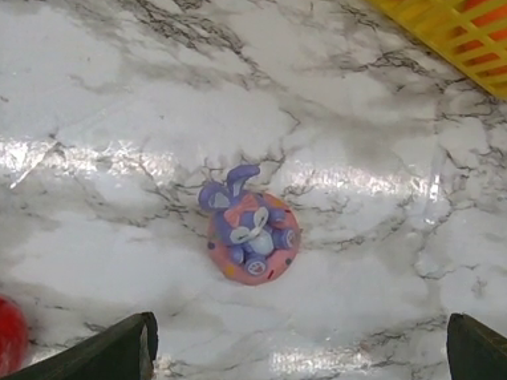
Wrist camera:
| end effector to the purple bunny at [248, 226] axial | 14 cm |
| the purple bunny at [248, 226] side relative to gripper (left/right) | left |
